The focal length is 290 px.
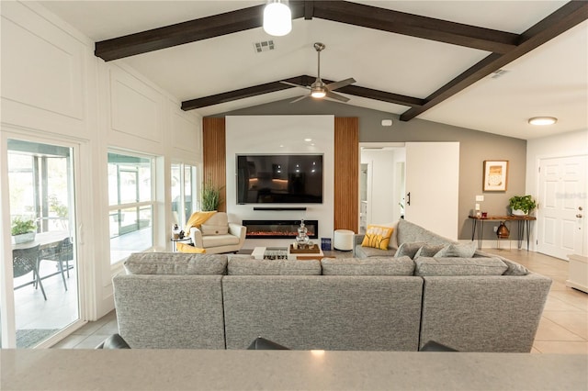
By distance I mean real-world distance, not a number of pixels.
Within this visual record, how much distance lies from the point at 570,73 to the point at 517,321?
9.67 feet

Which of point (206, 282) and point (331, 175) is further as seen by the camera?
point (331, 175)

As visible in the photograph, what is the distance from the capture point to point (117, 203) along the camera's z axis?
358 centimetres

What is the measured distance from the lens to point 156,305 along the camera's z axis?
2.11 meters

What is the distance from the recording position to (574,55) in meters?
2.88

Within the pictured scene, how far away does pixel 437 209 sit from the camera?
6.06 m

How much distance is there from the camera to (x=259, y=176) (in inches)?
239

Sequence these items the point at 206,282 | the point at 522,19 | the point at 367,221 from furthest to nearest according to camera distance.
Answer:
1. the point at 367,221
2. the point at 522,19
3. the point at 206,282

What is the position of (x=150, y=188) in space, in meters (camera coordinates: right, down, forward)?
(-2.24, -0.11, 4.50)

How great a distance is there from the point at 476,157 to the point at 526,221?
1.70 metres

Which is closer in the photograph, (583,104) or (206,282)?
(206,282)

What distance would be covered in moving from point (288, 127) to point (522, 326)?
4.98 meters

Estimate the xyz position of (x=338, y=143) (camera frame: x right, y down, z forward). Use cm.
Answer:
(96, -112, 623)

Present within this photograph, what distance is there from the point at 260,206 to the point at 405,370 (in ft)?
18.2

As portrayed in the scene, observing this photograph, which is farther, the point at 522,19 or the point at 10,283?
the point at 522,19

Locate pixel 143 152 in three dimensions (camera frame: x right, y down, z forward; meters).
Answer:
(-2.10, -0.60, 4.04)

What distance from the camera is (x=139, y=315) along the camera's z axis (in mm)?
2129

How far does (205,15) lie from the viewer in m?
2.94

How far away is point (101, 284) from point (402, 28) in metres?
4.12

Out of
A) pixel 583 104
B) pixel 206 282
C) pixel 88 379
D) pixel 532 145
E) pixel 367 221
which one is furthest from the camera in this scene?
pixel 367 221

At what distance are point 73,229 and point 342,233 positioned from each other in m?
4.35

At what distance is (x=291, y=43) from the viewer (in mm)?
3850

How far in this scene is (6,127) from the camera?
7.02 feet
